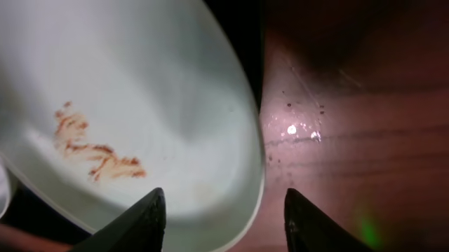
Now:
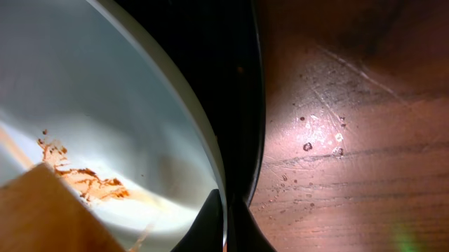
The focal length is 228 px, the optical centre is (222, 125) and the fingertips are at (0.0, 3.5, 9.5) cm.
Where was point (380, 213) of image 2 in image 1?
[346, 190]
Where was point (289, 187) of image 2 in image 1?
[273, 166]
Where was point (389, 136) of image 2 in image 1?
[356, 124]
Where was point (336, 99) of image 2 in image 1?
[318, 90]
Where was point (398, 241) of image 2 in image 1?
[358, 213]
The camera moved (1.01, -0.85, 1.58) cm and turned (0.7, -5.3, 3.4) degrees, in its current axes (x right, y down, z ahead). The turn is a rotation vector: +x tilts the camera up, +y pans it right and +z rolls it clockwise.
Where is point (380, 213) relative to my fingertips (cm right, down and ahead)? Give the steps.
In image 1: (346, 190)
Lens distortion: small
Without the rotation = (346, 190) rotated by (-0.7, 5.3, -3.4) degrees = (379, 188)
Shift in y = 188 − 213 = -25 px
Pixels from centre = 188 − 125 = 63 px
Depth = (focal length × move down − pixels from centre × move ahead) ÷ shift = (228 × (-0.85) − 63 × 1.58) ÷ (-25) = (-193.8 − 99.54) ÷ (-25) = -293.34 ÷ (-25) = 11.7 cm
Right of the camera ≈ 8.2 cm
Down from the camera ≈ 4.7 cm
From the fingertips = (right, down, depth) − fingertips = (8.2, 4.7, 11.7) − (0.0, 3.5, 9.5) = (8.2, 1.2, 2.2) cm
Is that point where the fingertips would close? no
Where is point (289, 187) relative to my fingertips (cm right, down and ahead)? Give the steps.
In image 1: (273, 166)
Lens distortion: small
Without the rotation = (273, 166) rotated by (-0.7, 5.3, -3.4) degrees = (298, 166)
Shift in y = 166 − 187 = -21 px
Pixels from centre = 166 − 125 = 41 px
Depth = (focal length × move down − pixels from centre × move ahead) ÷ shift = (228 × (-0.85) − 41 × 1.58) ÷ (-21) = (-193.8 − 64.78) ÷ (-21) = -258.58 ÷ (-21) = 12.3 cm
Right of the camera = (x − centre x) × depth ÷ focal length = (289 − 222) × 12.3 ÷ 228 = 3.6 cm
Down from the camera = (y − centre y) × depth ÷ focal length = (187 − 125) × 12.3 ÷ 228 = 3.3 cm
From the fingertips = (right, down, depth) − fingertips = (3.6, 3.3, 12.3) − (0.0, 3.5, 9.5) = (3.6, -0.2, 2.8) cm
Is that point where the fingertips would close? no
